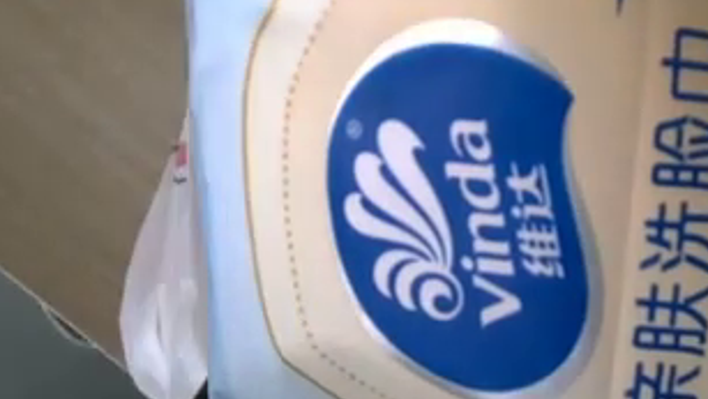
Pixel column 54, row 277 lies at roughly 39.3cm from the camera.
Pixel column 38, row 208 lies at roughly 40.1cm from the camera.
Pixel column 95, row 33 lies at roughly 42.5cm from the camera.
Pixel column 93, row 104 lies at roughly 41.5cm from the camera.
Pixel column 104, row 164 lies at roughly 40.9cm from the camera.
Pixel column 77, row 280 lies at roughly 39.4cm from the camera.
